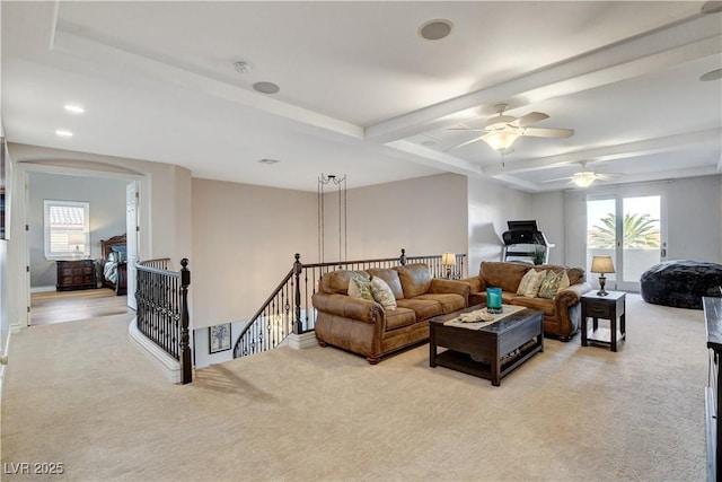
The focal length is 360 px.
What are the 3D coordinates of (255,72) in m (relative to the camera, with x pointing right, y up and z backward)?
(-0.91, 1.45, -3.08)

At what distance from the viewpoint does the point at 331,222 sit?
1001 centimetres

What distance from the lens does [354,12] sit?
7.55 feet

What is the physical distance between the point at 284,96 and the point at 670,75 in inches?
139

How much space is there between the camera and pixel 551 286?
495 centimetres

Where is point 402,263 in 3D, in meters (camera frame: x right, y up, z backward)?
(0.68, -0.37, -5.91)

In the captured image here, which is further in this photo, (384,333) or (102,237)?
(102,237)

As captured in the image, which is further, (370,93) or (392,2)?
(370,93)

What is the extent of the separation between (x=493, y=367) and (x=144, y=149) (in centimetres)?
551

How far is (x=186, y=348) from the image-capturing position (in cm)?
330

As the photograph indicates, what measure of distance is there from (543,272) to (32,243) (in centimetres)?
1094

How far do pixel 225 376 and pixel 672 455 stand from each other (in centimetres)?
346

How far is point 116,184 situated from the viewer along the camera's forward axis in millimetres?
9711

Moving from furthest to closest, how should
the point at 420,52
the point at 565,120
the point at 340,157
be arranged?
the point at 340,157, the point at 565,120, the point at 420,52

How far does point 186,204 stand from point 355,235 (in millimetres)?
4207

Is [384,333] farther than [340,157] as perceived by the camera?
No

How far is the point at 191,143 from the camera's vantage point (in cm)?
510

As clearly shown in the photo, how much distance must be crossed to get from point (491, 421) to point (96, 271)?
1000cm

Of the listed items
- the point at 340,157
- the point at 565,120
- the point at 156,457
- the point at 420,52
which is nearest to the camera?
the point at 156,457

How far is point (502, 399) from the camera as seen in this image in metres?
2.94

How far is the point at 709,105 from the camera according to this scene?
12.9ft

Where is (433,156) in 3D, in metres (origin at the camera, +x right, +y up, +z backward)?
(1.17, 1.36, -5.77)

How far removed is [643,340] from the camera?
456 centimetres
